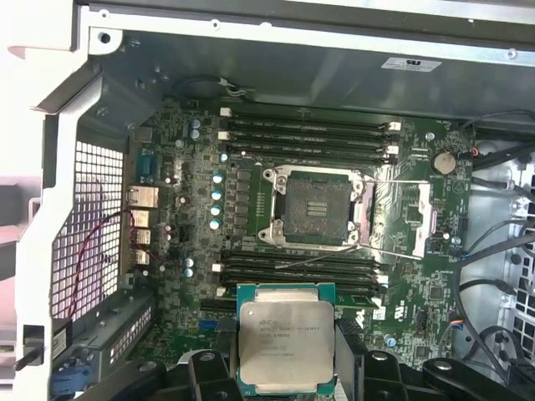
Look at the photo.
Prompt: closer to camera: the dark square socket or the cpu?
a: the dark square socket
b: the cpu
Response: b

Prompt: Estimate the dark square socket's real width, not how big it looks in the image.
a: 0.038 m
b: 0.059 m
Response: b

